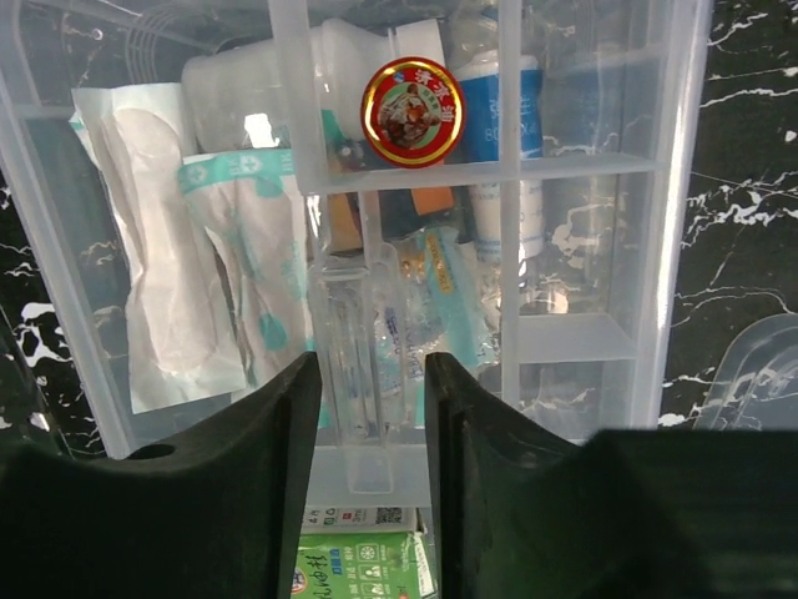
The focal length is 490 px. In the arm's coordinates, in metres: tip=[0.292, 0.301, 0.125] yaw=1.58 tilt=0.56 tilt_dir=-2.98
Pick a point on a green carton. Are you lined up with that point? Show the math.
Green carton: at (362, 568)
Going straight down, the gripper lands at: (398, 268)
Error right in the picture ≈ -0.003 m
Error up in the picture ≈ -0.067 m
Picture right, in the arm's axes = (cos(yaw), sin(yaw)) = (cos(1.58), sin(1.58)) = (-0.009, 1.000)
Picture up, in the arm's axes = (-sin(yaw), cos(yaw)) = (-1.000, -0.009)
Move = error right · picture right + error up · picture up = -0.003 · (-0.009, 1.000) + (-0.067) · (-1.000, -0.009) = (0.067, -0.002) m
New position = tip + move = (0.292, 0.301) + (0.067, -0.002) = (0.359, 0.299) m
Distance to move = √(0.067² + (-0.002)²) = 0.067 m
Lined up (within 0.02 m)? 0.067 ≥ 0.02, so no
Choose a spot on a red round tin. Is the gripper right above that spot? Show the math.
Red round tin: at (412, 104)
Going straight down, the gripper lands at: (398, 268)
Error right in the picture ≈ 0.011 m
Error up in the picture ≈ 0.072 m
Picture right, in the arm's axes = (cos(yaw), sin(yaw)) = (cos(1.58), sin(1.58)) = (-0.009, 1.000)
Picture up, in the arm's axes = (-sin(yaw), cos(yaw)) = (-1.000, -0.009)
Move = error right · picture right + error up · picture up = 0.011 · (-0.009, 1.000) + 0.072 · (-1.000, -0.009) = (-0.072, 0.010) m
New position = tip + move = (0.292, 0.301) + (-0.072, 0.010) = (0.220, 0.311) m
Distance to move = √((-0.072)² + 0.010²) = 0.073 m
Lined up (within 0.02 m)? 0.073 ≥ 0.02, so no
